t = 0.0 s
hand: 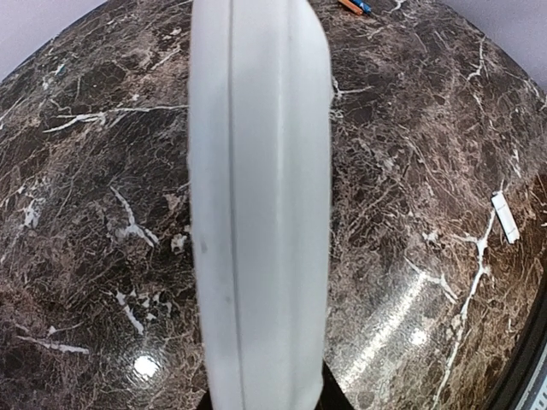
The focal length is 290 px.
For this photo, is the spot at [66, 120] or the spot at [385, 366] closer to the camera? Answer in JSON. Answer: {"answer": "spot at [385, 366]"}
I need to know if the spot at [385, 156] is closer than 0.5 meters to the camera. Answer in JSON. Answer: {"answer": true}
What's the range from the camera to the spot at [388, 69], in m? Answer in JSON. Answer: {"answer_m": 0.304}
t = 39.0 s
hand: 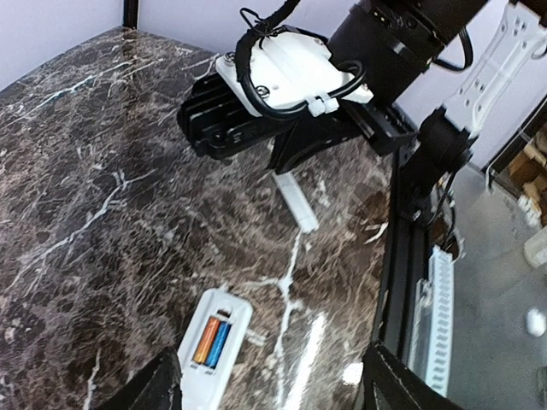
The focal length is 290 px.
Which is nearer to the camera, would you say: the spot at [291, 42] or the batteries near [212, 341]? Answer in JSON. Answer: {"answer": "spot at [291, 42]"}
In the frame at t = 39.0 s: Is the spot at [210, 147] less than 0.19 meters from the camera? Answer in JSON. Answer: {"answer": true}
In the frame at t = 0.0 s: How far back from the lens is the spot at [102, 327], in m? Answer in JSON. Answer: {"answer_m": 0.198}
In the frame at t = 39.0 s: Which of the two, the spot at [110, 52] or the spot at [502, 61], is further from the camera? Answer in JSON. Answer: {"answer": "spot at [110, 52]"}
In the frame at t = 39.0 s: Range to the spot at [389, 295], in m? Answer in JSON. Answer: {"answer_m": 0.324}
